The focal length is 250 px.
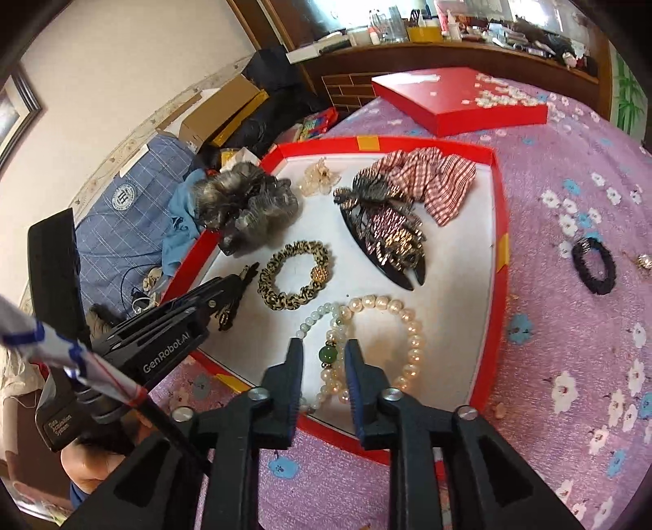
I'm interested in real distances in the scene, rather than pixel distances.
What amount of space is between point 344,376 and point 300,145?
0.271 meters

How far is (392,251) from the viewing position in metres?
0.148

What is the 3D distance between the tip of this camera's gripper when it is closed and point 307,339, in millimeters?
39

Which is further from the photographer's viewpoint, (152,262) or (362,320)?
(152,262)

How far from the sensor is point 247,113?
2.627 ft

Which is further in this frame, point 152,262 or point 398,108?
point 152,262

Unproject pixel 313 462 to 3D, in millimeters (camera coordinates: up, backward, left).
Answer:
(-113, -126, 5)

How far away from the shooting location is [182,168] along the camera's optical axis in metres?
0.931

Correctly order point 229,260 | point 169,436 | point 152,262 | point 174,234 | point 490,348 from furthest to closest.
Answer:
point 152,262 → point 174,234 → point 229,260 → point 490,348 → point 169,436

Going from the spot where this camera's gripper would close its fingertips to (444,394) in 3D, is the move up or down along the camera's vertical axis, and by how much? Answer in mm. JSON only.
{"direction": "down", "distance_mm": 28}

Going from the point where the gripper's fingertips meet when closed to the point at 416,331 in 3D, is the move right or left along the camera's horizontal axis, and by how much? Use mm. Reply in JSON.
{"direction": "right", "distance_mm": 57}

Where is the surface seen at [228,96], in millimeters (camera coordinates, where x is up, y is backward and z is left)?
(716, -725, 361)

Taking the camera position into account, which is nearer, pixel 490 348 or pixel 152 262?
pixel 490 348

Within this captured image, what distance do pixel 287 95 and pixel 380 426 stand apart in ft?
3.951

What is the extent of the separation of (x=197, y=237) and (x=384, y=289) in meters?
0.784

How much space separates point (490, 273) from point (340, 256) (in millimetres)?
114

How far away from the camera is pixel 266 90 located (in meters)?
0.891

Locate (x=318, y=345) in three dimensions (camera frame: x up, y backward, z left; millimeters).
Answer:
(-42, -162, 3)

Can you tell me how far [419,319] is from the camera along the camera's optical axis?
0.486 ft

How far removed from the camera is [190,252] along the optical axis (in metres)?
0.230

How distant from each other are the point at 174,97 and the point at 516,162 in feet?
5.000

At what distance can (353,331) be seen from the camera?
15.8 centimetres

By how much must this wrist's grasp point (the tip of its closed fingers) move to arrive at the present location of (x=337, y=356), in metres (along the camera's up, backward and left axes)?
(-0.010, -0.020, -0.009)

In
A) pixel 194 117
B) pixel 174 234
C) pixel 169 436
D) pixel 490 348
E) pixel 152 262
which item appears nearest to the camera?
pixel 169 436

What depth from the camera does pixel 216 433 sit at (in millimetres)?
63

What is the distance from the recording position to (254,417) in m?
0.070

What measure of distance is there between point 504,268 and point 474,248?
0.128 feet
